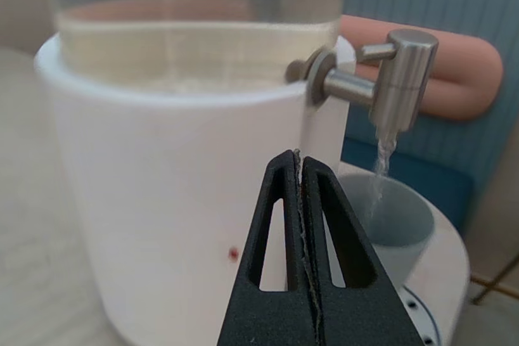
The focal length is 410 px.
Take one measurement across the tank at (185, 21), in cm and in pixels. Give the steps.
True size ≈ 17.5 cm
Opposite edges: (55, 21), (338, 21)
Size in pixels = 338 - 55 = 283 px
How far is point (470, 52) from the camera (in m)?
1.043
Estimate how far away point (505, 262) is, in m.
1.328
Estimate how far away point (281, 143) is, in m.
0.249
